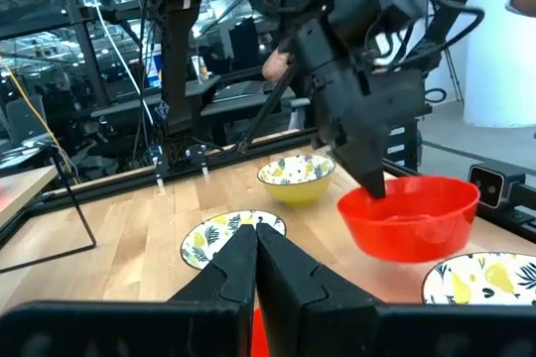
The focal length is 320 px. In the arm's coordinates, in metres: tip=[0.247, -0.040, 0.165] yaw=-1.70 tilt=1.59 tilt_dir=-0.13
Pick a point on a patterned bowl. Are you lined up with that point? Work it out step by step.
Patterned bowl: pixel (493, 278)
Where the gripper would land if it went straight down: below the picture
Error right in the picture ~ 0.175 m
Error up in the picture ~ 0.114 m
Picture right, in the arm's axes = (cos(yaw), sin(yaw)) = (cos(-1.70), sin(-1.70)) = (-0.129, -0.992)
Picture up, in the arm's axes = (-sin(yaw), cos(yaw)) = (0.992, -0.129)
Move = error right * picture right + error up * picture up = 0.175 * (-0.129, -0.992) + 0.114 * (0.992, -0.129) = (0.091, -0.188) m
Goal = tip + move = (0.247, -0.040) + (0.091, -0.188) = (0.338, -0.228) m
Distance to move = sqrt(0.091**2 + (-0.188)**2) = 0.209 m
Lined up (within 0.02 m)? 0.209 >= 0.02, so no
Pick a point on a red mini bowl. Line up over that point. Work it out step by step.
Red mini bowl: pixel (409, 227)
Where the gripper would land if it went straight down: below the picture
Error right in the picture ~ 0.119 m
Error up in the picture ~ 0.130 m
Picture right, in the arm's axes = (cos(yaw), sin(yaw)) = (cos(-1.70), sin(-1.70)) = (-0.129, -0.992)
Picture up, in the arm's axes = (-sin(yaw), cos(yaw)) = (0.992, -0.129)
Move = error right * picture right + error up * picture up = 0.119 * (-0.129, -0.992) + 0.130 * (0.992, -0.129) = (0.114, -0.135) m
Goal = tip + move = (0.247, -0.040) + (0.114, -0.135) = (0.361, -0.175) m
Distance to move = sqrt(0.114**2 + (-0.135)**2) = 0.177 m
Lined up already (within 0.02 m)? 0.177 >= 0.02, so no
